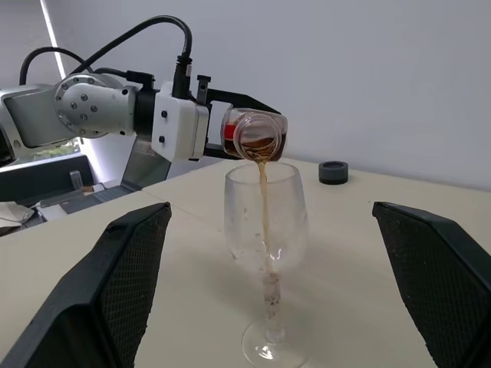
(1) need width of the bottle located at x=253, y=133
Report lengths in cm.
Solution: 5.2 centimetres
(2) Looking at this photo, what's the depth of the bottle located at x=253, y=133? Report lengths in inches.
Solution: 9.2 inches
